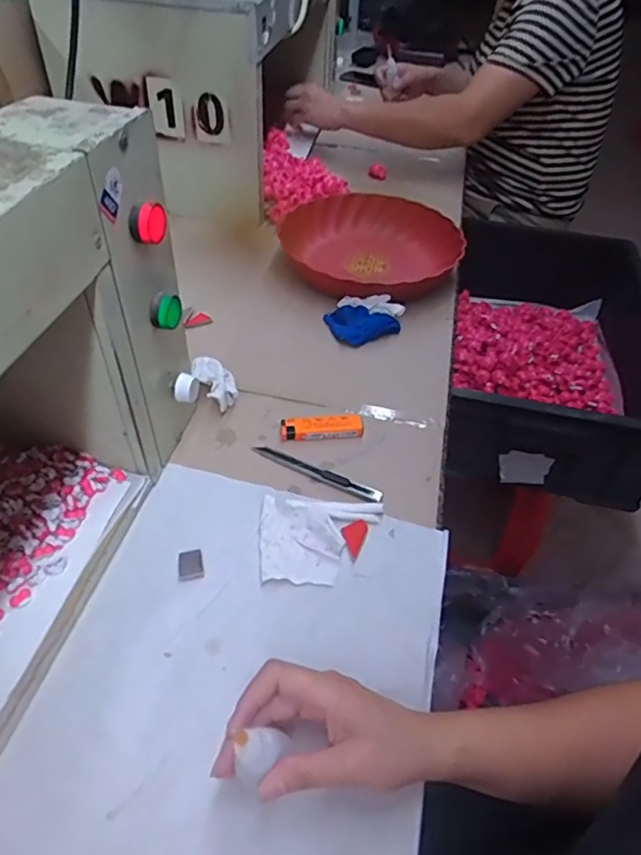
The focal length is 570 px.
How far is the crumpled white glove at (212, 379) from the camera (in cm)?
58.2
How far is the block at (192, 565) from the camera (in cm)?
45.7
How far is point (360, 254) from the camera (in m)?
0.746
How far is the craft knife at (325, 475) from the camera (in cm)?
52.9
